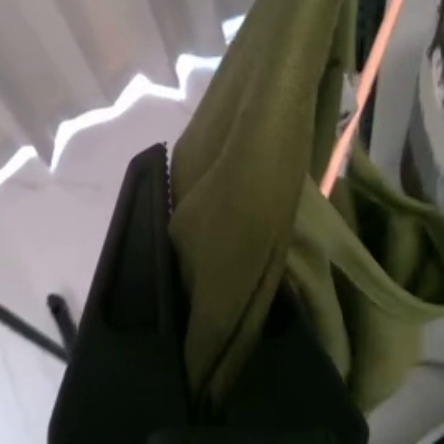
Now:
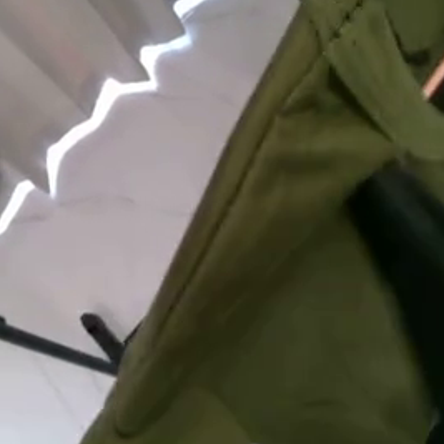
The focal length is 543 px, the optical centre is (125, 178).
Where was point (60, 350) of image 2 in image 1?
[21, 326]
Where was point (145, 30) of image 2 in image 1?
[189, 40]
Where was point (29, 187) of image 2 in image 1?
[31, 153]
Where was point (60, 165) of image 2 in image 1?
[68, 142]
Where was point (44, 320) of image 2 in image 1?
[14, 292]
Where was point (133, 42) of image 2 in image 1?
[175, 47]
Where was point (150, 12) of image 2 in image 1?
[200, 24]
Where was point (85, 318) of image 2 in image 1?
[51, 298]
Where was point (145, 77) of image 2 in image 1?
[175, 84]
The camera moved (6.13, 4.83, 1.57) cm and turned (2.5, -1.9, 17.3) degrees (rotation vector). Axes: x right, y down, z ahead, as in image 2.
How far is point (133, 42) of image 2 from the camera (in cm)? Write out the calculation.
Same point in image 1: (175, 47)
Lens distortion: small
Corrected for the turn = (175, 47) rotated by (-2.5, 1.9, -17.3) degrees = (155, 60)
Shift in x = 155 − 133 = 22 px
Pixels from centre = 155 − 125 = 30 px
Depth = (focal length × move right − pixels from centre × move ahead) ÷ shift = (543 × 6.13 − 30 × 1.57) ÷ 22 = (3328.59 − 47.1) ÷ 22 = 3281.49 ÷ 22 = 149.2 cm
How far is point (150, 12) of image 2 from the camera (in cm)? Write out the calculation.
Same point in image 1: (200, 24)
Lens distortion: small
Corrected for the turn = (200, 24) rotated by (-2.5, 1.9, -17.3) degrees = (172, 31)
Shift in x = 172 − 150 = 22 px
Pixels from centre = 172 − 125 = 47 px
Depth = (focal length × move right − pixels from centre × move ahead) ÷ shift = (543 × 6.13 − 47 × 1.57) ÷ 22 = (3328.59 − 73.79) ÷ 22 = 3254.8 ÷ 22 = 147.9 cm
